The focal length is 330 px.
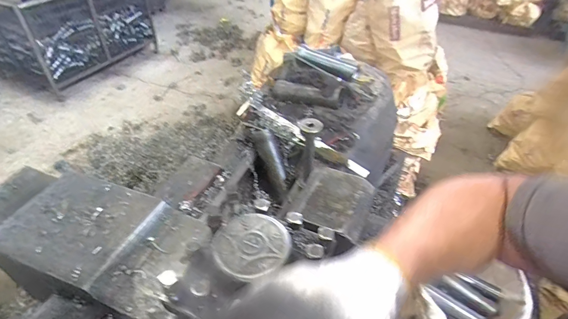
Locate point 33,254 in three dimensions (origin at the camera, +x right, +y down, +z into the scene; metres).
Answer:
(-0.388, 0.148, 0.514)

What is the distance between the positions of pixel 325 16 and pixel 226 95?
0.960 metres

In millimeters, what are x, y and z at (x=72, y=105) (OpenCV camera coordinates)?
(-1472, -377, 2313)

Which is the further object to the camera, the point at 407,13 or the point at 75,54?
the point at 75,54

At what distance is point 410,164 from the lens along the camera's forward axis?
145.6 cm

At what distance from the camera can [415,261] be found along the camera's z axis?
0.244 meters

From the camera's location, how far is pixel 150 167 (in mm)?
1616

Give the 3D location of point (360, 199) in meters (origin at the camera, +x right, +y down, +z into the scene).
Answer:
(0.130, 0.068, 0.564)

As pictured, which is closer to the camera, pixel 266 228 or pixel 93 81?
pixel 266 228

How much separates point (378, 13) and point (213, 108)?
3.939 feet

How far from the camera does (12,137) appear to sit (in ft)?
6.735

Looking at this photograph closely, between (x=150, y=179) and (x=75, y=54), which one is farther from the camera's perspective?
(x=75, y=54)

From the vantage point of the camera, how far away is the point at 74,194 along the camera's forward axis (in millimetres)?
604

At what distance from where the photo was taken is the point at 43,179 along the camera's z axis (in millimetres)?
651

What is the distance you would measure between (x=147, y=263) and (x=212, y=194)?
0.725 ft

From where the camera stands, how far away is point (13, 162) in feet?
6.278

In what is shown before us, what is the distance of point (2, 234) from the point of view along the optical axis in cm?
54.6

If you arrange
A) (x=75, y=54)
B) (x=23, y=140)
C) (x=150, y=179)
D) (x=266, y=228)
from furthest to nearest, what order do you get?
(x=75, y=54)
(x=23, y=140)
(x=150, y=179)
(x=266, y=228)

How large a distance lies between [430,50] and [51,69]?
241.6cm

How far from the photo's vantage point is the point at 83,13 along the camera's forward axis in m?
2.354

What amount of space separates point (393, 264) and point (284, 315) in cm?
9.2

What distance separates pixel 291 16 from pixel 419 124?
1.219 m

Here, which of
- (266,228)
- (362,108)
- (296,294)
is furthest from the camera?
(362,108)
